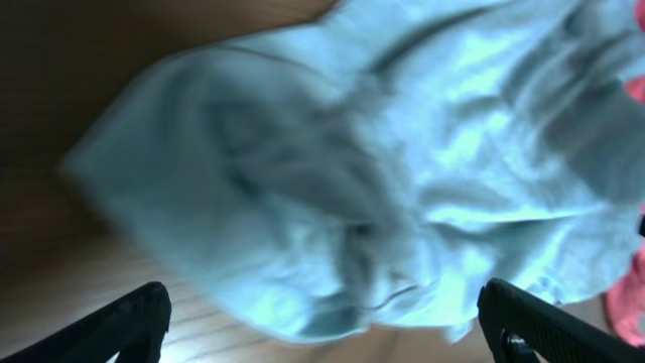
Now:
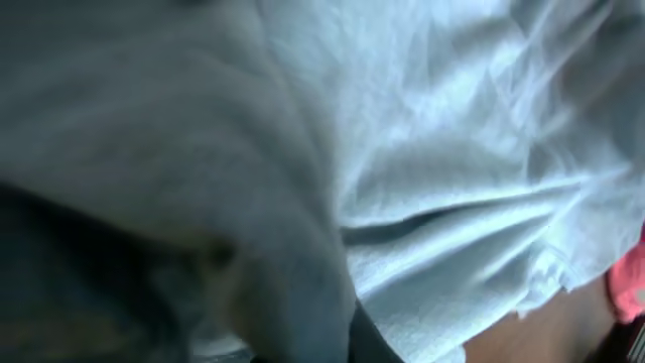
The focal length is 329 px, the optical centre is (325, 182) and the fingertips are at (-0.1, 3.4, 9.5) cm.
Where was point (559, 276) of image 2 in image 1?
[553, 291]
